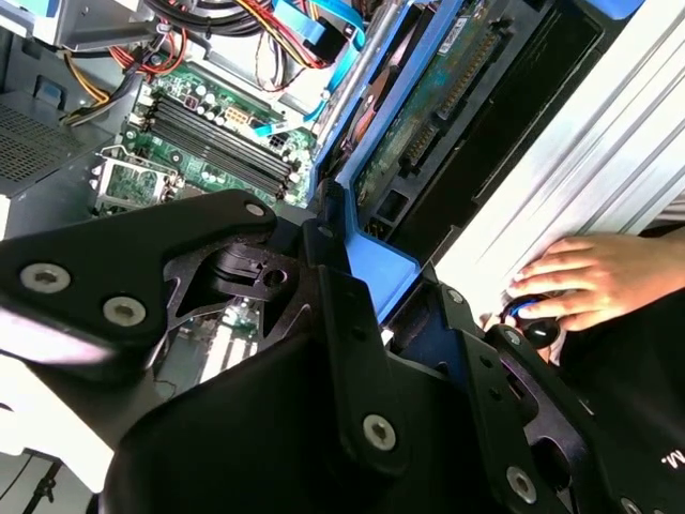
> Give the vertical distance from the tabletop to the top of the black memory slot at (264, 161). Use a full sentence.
The top of the black memory slot at (264, 161) is 18 mm above the tabletop.
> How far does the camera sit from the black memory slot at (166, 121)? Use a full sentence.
The photo places the black memory slot at (166, 121) at a depth of 377 mm.
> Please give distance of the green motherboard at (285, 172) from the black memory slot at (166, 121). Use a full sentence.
The Euclidean distance from the green motherboard at (285, 172) to the black memory slot at (166, 121) measures 114 mm.
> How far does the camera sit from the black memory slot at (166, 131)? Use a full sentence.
The black memory slot at (166, 131) sits 379 mm from the camera.
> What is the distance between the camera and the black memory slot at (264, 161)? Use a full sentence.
Measured from the camera, the black memory slot at (264, 161) is 395 mm away.
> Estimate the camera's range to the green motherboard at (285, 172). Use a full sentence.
The distance between the camera and the green motherboard at (285, 172) comes out to 400 mm.
